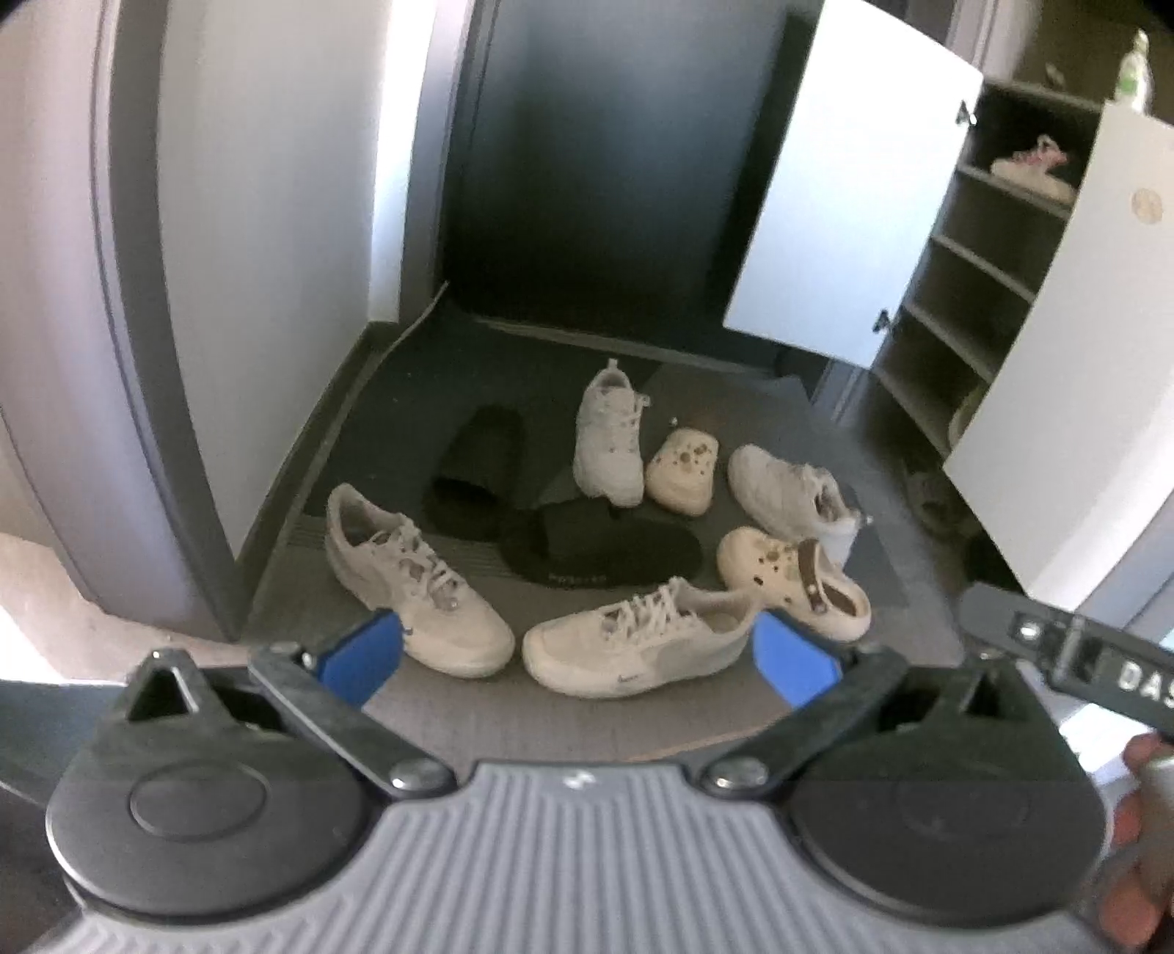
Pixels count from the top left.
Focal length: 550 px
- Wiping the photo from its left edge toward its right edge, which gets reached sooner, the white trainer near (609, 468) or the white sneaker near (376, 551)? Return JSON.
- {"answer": "the white sneaker"}
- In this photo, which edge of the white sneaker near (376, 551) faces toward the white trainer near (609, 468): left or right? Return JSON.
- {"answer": "right"}
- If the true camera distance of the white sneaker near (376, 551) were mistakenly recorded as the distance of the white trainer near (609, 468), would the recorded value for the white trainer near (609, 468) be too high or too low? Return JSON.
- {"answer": "too low"}
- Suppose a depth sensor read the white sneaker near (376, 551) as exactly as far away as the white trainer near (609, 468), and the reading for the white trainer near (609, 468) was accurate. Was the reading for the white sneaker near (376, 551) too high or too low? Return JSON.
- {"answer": "too high"}
